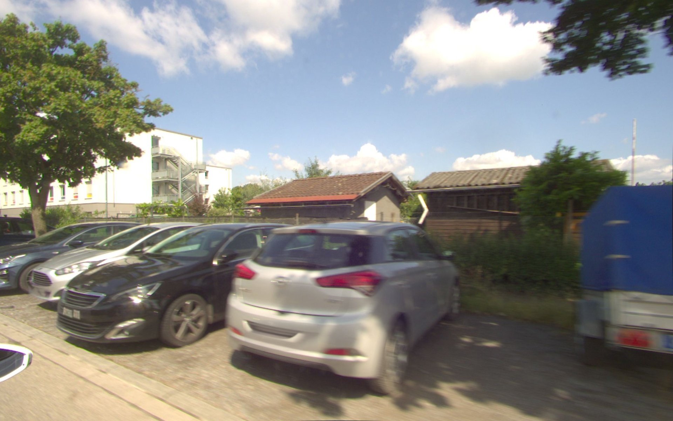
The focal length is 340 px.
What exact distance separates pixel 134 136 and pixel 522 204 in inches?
401

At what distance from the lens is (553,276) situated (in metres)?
7.07

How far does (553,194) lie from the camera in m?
7.95

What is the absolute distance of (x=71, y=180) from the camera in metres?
12.3

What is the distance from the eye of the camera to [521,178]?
32.1 feet

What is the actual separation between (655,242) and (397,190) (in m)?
12.3

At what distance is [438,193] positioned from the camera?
10929 mm

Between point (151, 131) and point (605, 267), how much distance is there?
1100 centimetres

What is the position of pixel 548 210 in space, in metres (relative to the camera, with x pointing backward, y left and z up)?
(-8.11, -4.98, 0.14)

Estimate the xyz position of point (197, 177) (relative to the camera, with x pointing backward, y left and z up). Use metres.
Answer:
(-46.83, 19.00, 5.15)

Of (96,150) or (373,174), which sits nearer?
(96,150)

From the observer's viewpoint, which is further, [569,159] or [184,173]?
[184,173]

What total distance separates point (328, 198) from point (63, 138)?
26.7 ft

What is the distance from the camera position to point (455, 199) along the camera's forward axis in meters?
10.5

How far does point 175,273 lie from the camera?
13.9ft

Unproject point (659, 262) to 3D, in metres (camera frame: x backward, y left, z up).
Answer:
(-2.74, -2.56, -0.35)

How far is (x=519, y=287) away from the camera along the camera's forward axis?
7446 mm

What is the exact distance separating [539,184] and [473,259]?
2.30m

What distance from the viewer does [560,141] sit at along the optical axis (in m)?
8.08

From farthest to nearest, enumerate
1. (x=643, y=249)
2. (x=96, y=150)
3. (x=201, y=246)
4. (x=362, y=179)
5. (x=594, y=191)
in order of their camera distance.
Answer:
(x=362, y=179)
(x=96, y=150)
(x=594, y=191)
(x=201, y=246)
(x=643, y=249)

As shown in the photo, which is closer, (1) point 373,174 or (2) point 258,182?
(1) point 373,174

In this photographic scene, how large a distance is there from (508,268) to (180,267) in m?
6.56

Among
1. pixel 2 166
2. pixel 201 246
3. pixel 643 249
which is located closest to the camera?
pixel 643 249
